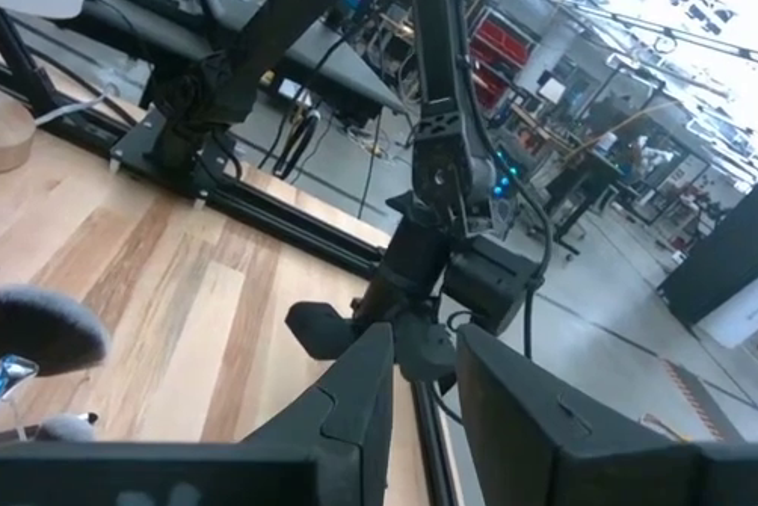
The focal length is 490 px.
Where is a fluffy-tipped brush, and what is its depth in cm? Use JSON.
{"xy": [35, 323], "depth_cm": 24.8}
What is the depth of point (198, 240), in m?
0.577
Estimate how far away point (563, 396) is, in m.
0.071
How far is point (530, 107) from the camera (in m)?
4.896
